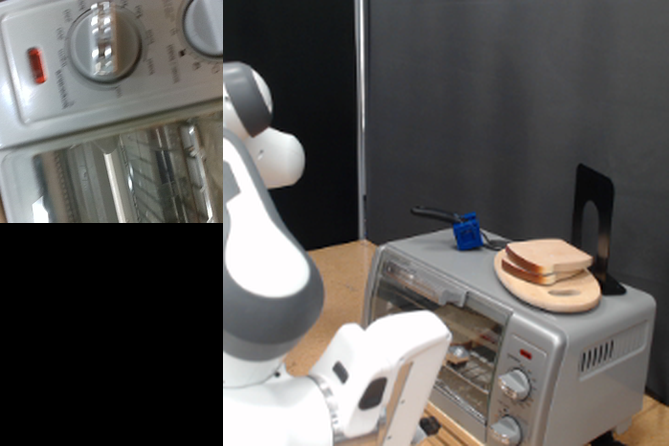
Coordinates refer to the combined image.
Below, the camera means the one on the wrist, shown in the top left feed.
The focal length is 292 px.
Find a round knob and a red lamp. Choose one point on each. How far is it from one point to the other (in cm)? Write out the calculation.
Round knob: pixel (101, 43), depth ≈ 13.5 cm
Red lamp: pixel (37, 65), depth ≈ 15.9 cm
Gap in the image plane ≈ 3.6 cm
Depth gap = 15.9 − 13.5 = 2.4 cm
Distance = √(gap in the image plane² + depth gap²) = √(3.6² + 2.4²) = 4.3 cm
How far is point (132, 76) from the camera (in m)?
0.157
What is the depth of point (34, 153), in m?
0.167
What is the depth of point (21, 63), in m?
0.160
